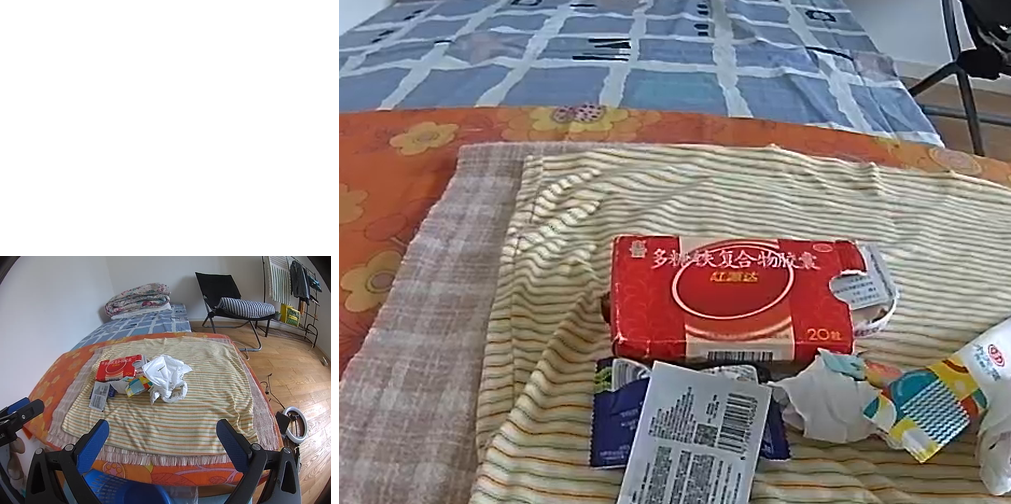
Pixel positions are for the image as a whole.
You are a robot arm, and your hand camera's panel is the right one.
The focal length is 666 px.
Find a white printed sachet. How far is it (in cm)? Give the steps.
Position in the image: (697, 455)
Edges: (632, 438), (757, 465)
Size in pixels = sqrt((757 - 632)**2 + (465 - 438)**2) = 128 px
Actual size ~ 5.9 cm
Depth = focal length * actual size / size in pixels = 666 * 5.9 / 128 = 30.7 cm
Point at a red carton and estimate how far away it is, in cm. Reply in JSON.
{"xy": [734, 308], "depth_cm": 36.7}
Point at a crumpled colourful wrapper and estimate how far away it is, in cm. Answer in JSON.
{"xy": [923, 399], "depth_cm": 32.0}
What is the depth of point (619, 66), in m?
0.83
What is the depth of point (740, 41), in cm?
96.3
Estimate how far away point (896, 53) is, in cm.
179.1
